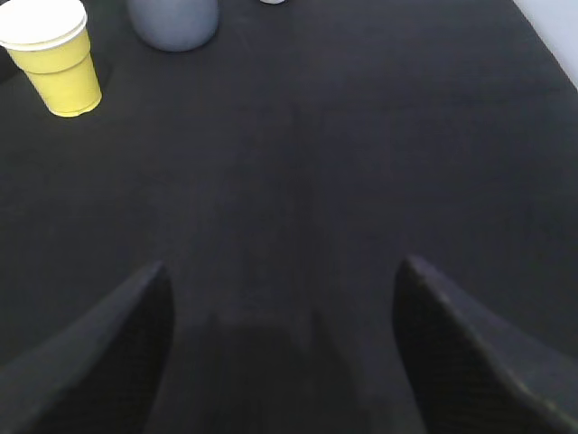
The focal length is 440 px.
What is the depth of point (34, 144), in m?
0.342
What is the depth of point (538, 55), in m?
0.401
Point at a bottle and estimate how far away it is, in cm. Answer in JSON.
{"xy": [169, 24], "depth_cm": 38.7}
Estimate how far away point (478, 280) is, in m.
0.277
